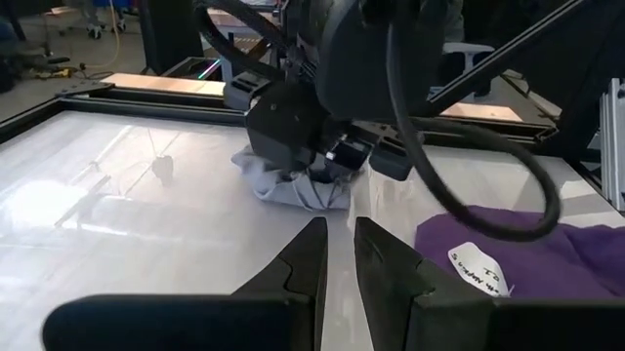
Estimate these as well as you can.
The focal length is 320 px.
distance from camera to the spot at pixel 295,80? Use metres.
The depth is 0.225 metres.
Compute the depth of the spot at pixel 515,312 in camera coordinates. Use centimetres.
Around 3.5 centimetres.
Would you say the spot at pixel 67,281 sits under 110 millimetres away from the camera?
no
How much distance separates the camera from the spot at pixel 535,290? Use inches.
I'd say 8.5 inches.
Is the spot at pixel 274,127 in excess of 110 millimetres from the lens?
yes
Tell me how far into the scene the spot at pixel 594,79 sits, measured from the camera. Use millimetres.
That's 364 millimetres.
